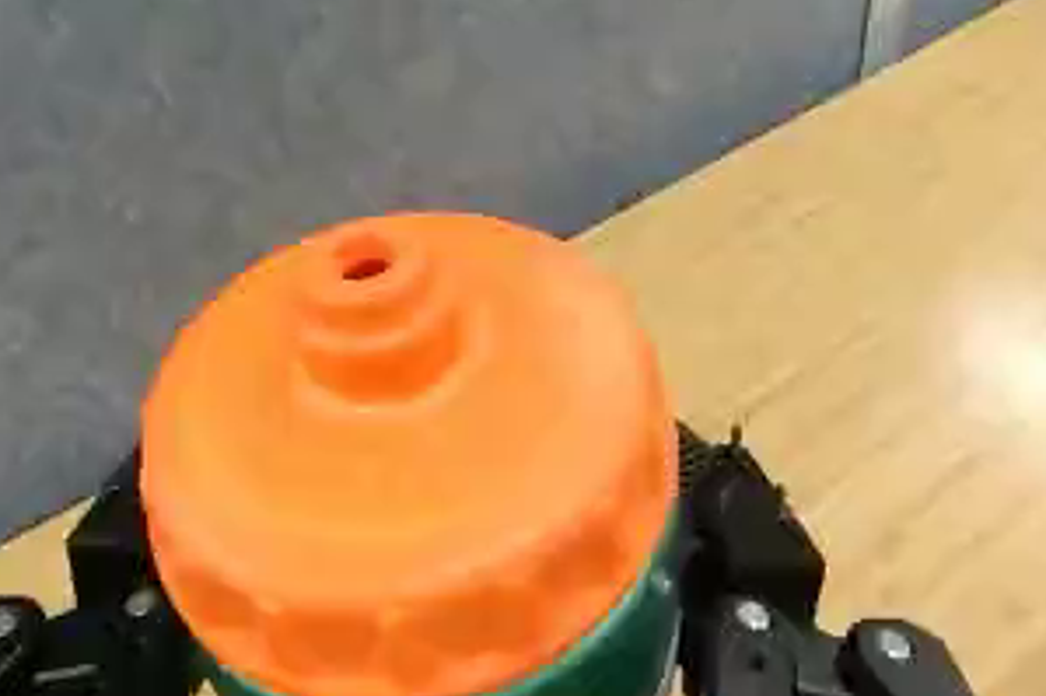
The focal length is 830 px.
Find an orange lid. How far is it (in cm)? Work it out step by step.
Pixel: (407, 435)
Endpoints: (147, 525), (663, 396)
Apparent span = sqrt((663 - 147)^2 + (525 - 396)^2) = 532 px
Actual span ≈ 6.4 cm
Depth = focal length * actual span / apparent span = 830 * 6.4 / 532 = 10.0 cm
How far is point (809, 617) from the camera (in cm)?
12.9
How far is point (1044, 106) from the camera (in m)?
0.506
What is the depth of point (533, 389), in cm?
9.5
